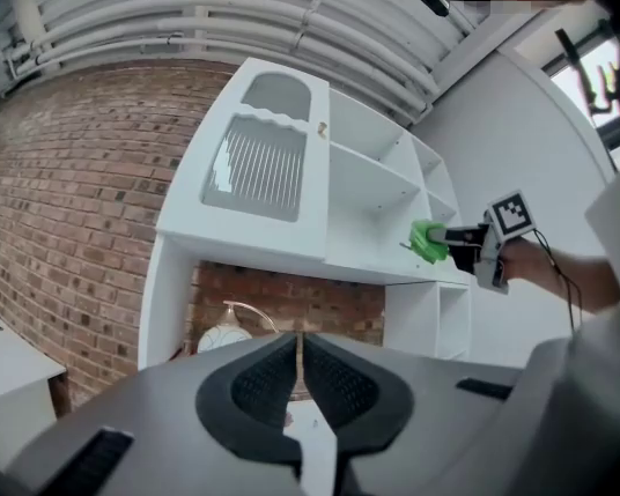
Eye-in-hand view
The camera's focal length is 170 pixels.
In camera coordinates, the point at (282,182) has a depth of 334 millimeters.
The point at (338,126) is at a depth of 668 millimeters.
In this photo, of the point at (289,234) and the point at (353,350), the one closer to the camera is the point at (353,350).
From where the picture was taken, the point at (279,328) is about 571 millimeters away.
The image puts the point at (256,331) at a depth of 541 millimeters.
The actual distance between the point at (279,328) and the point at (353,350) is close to 557 millimeters.
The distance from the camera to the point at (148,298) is 209 millimeters.
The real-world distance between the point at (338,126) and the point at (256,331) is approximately 877 millimeters.
